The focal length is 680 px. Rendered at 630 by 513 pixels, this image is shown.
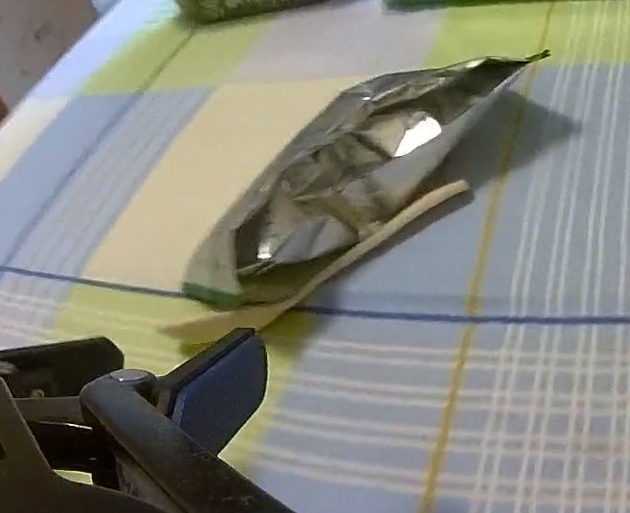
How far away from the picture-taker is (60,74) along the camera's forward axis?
57.6cm

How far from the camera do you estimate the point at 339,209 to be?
301 millimetres

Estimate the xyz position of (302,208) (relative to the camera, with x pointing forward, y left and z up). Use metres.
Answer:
(0.289, 0.005, 0.020)

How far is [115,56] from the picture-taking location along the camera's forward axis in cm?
56.1

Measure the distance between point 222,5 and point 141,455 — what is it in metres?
0.499

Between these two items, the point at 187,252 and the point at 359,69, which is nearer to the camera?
the point at 187,252

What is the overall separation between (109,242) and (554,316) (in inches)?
9.75

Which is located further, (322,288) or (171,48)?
(171,48)

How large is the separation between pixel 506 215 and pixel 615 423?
0.115 m

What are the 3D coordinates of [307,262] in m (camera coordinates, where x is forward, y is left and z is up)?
(0.300, 0.003, -0.003)

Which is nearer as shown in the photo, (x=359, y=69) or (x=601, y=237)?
(x=601, y=237)

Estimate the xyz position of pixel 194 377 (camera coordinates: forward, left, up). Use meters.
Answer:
(0.107, 0.019, -0.019)

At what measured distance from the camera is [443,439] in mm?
238

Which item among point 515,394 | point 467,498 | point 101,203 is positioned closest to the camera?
point 467,498

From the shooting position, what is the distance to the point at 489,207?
0.308 m

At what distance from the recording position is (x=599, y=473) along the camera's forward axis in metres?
0.207

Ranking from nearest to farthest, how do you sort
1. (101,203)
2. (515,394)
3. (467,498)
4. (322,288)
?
(467,498), (515,394), (322,288), (101,203)

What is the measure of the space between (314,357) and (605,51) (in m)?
0.242

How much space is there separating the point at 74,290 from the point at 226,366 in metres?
0.276

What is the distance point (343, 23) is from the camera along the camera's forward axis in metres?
0.475

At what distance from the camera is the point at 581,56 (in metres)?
0.362

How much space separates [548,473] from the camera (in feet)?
0.705

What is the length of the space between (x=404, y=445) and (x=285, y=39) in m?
0.333
